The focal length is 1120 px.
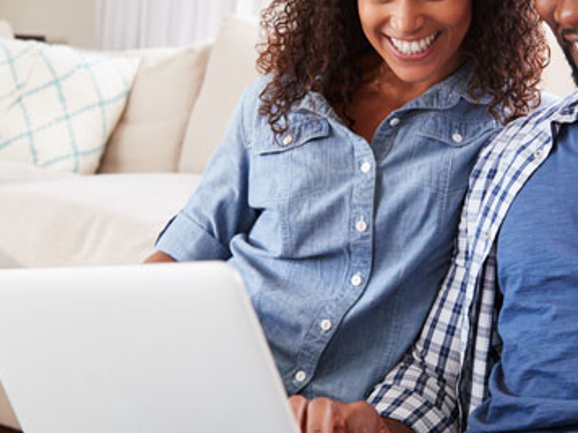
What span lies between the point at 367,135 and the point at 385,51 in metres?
0.10

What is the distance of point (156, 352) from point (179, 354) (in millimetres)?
20

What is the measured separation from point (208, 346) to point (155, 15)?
3.06 meters

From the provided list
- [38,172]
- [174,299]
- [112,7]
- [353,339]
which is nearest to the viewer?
[174,299]

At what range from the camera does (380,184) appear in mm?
1259

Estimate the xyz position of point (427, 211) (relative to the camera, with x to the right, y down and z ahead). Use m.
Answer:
(0.15, -0.01, 1.23)

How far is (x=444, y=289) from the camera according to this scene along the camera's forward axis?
1.20m

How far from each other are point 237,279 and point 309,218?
67 centimetres

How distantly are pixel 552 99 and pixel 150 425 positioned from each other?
79 centimetres

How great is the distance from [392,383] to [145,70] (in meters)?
1.99

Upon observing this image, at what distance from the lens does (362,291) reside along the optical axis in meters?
1.21

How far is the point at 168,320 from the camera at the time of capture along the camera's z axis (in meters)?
0.66

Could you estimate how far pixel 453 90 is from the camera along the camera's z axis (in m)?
1.29

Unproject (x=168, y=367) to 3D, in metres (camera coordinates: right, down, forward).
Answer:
(-0.07, 0.09, 0.68)

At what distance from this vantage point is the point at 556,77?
1999mm

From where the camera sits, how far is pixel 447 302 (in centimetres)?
119

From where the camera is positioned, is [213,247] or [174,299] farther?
[213,247]

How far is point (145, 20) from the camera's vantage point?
3.62 meters

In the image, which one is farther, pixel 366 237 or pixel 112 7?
pixel 112 7

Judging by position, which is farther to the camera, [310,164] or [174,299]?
[310,164]

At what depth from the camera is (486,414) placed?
1.07 m

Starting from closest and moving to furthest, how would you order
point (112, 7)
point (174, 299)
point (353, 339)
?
point (174, 299), point (353, 339), point (112, 7)

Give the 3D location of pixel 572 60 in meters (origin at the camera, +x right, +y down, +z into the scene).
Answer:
(0.28, -0.15, 1.10)
